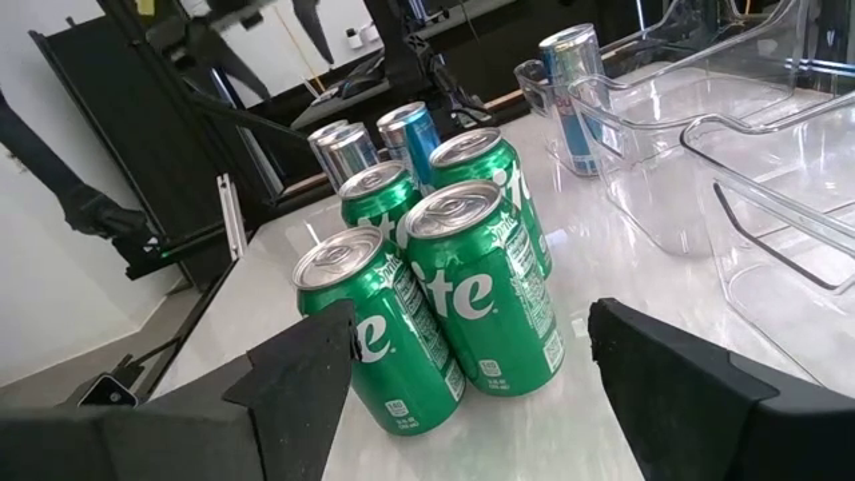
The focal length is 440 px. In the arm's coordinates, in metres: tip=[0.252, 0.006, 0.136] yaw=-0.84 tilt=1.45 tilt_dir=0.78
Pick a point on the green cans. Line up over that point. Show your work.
Green cans: at (454, 294)
Spot straight below the gripper: below the image
Offset right in the image ≈ -0.021 m
Offset up in the image ≈ 0.093 m
Image right, in the arm's axes = (cos(yaw), sin(yaw)) = (cos(-0.84), sin(-0.84)) = (0.667, -0.745)
Image up, in the arm's axes = (-sin(yaw), cos(yaw)) = (0.745, 0.667)
Move = offset right · image right + offset up · image up = -0.021 · (0.667, -0.745) + 0.093 · (0.745, 0.667) = (0.055, 0.078) m
Target = tip + move = (0.252, 0.006) + (0.055, 0.078) = (0.307, 0.084) m
Distance to move = √(0.055² + 0.078²) = 0.095 m
Already lined up (within 0.02 m)? 0.095 ≥ 0.02, so no
